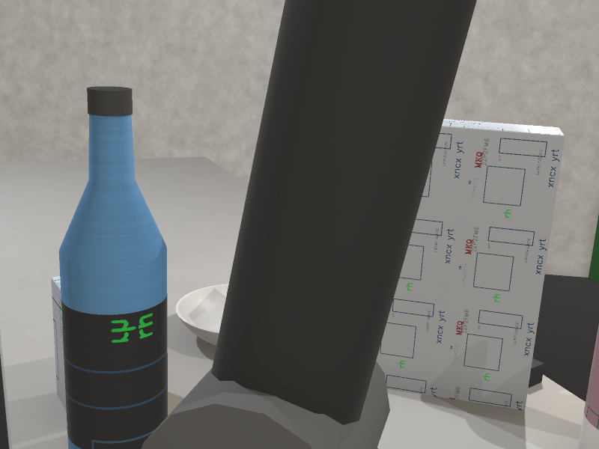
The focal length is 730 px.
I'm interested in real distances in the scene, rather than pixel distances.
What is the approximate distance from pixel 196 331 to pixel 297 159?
0.514m

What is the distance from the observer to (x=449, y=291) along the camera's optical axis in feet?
2.247

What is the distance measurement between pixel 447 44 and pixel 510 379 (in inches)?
19.26

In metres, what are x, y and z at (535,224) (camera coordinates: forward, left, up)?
(0.649, -0.211, 0.000)

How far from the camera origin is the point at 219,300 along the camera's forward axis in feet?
2.878

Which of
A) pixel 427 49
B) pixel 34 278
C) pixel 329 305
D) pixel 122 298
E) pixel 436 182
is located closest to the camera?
pixel 427 49

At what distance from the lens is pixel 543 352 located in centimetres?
251.4

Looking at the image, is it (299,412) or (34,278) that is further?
(34,278)

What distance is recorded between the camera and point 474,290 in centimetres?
67.9

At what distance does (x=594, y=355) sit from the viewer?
60.1 cm

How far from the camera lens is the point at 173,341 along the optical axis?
0.810 metres

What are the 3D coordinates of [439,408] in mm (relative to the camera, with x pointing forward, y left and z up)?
(693, -134, -176)

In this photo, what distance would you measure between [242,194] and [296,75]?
121.6cm

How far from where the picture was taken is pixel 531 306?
0.669 m

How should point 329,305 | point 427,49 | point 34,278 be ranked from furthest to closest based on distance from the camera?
point 34,278, point 329,305, point 427,49

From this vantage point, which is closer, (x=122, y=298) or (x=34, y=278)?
(x=122, y=298)

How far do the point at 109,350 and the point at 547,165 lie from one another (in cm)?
39.7

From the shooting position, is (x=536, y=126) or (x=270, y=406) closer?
(x=270, y=406)

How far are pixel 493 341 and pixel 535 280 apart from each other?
0.073m

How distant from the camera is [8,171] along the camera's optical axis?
1597 mm

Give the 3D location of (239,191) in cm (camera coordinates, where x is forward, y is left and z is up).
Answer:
(151.9, 12.5, 7.0)

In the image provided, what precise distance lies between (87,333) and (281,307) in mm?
248

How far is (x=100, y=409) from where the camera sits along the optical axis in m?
0.521
